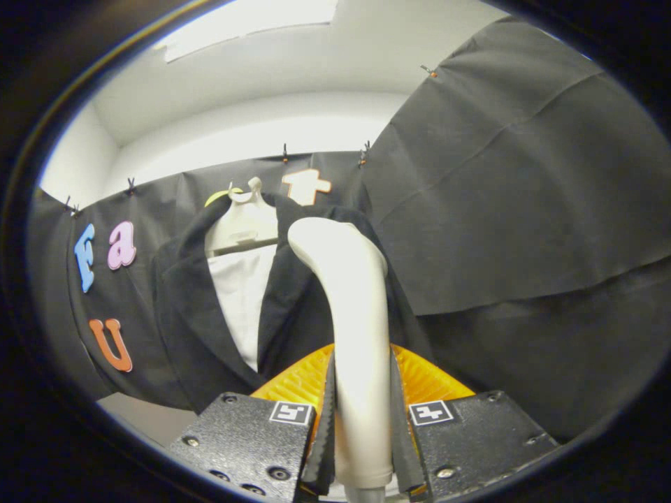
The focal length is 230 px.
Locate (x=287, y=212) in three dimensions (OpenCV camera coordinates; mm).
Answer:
(-76, -69, 343)

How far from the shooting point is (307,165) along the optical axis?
0.985 meters

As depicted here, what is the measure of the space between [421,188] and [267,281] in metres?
0.519

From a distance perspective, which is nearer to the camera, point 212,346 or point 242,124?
point 212,346

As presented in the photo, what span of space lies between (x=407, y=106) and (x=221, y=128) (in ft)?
3.862

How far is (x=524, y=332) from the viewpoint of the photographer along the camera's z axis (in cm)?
31.4

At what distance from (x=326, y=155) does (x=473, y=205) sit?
796mm

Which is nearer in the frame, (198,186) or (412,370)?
(412,370)

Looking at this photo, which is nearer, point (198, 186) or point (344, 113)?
point (198, 186)

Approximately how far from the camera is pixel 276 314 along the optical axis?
282 millimetres

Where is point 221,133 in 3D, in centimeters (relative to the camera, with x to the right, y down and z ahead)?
(-74.9, -83.6, 107.3)

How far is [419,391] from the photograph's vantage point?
3.06 inches

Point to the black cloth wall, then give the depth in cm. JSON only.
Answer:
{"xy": [528, 210], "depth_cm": 29.3}

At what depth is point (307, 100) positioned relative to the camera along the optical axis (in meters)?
1.203

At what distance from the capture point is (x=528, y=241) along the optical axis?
0.303m

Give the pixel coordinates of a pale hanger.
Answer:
(244, 221)

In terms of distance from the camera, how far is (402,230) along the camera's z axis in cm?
71.9

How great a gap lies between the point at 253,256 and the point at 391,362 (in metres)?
0.268

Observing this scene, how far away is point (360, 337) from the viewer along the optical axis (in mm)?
113
